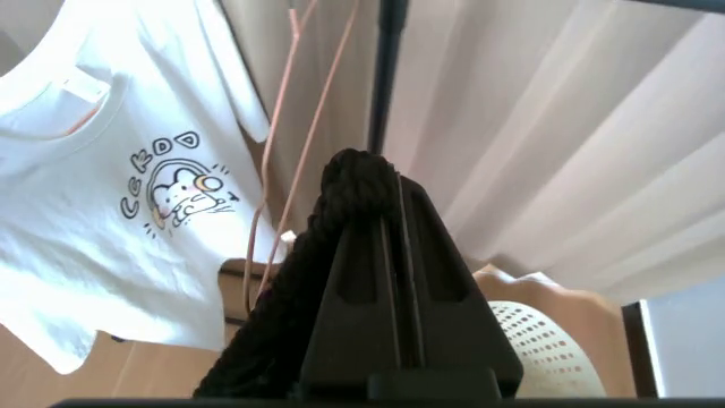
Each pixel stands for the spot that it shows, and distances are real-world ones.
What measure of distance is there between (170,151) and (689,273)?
4.394ft

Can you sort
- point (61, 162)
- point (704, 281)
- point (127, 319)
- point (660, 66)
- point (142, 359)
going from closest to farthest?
point (61, 162)
point (660, 66)
point (127, 319)
point (704, 281)
point (142, 359)

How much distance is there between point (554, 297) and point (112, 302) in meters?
1.38

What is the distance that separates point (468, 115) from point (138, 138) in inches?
20.80

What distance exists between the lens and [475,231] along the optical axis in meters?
1.08

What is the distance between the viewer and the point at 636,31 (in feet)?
1.55

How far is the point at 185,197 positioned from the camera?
68.7 centimetres

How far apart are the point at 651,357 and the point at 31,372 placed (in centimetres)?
199.0

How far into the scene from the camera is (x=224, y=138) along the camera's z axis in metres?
0.64

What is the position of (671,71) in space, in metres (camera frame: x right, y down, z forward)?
(0.424, -0.181, 0.503)

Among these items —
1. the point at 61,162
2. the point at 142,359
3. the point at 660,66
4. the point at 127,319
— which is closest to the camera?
the point at 61,162

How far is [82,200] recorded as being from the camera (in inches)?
17.95

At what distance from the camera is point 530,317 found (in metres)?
1.04

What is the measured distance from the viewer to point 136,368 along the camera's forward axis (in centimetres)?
118.4

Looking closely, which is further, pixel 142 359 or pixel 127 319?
pixel 142 359

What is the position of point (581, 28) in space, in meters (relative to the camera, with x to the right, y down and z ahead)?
(0.284, -0.227, 0.475)

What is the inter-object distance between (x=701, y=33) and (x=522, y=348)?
3.277ft

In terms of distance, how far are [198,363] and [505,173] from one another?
1.10 metres

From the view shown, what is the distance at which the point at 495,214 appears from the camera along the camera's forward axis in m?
0.96

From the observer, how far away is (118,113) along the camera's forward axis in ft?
1.49

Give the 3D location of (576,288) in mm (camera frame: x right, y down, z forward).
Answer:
(790, 311, 1357)

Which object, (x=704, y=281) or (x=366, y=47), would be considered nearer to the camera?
(x=366, y=47)

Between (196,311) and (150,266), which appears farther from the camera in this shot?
(196,311)
